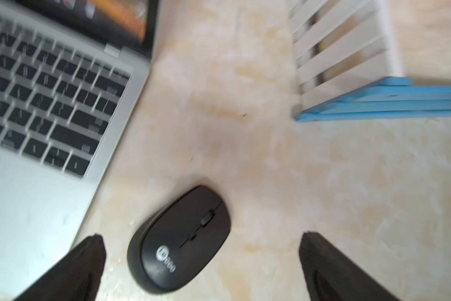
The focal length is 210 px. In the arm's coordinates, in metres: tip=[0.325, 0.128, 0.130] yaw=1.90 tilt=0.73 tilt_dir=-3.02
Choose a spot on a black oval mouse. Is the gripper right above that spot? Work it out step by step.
Black oval mouse: at (180, 242)
Spot straight below the gripper: (182, 221)
Offset right in the picture ~ -0.002 m
Offset up in the picture ~ -0.015 m
Picture right, in the arm's axes = (cos(yaw), sin(yaw)) = (cos(1.90), sin(1.90)) = (-0.323, 0.946)
Picture up, in the arm's axes = (-sin(yaw), cos(yaw)) = (-0.946, -0.323)
Move = offset right * picture right + offset up * picture up = -0.002 * (-0.323, 0.946) + (-0.015) * (-0.946, -0.323) = (0.015, 0.003) m
New position = tip + move = (0.325, 0.128) + (0.015, 0.003) = (0.340, 0.131) m
Length of the move = sqrt(0.015**2 + 0.003**2) = 0.015 m
Lined up (within 0.02 m)? 0.015 < 0.02, so yes
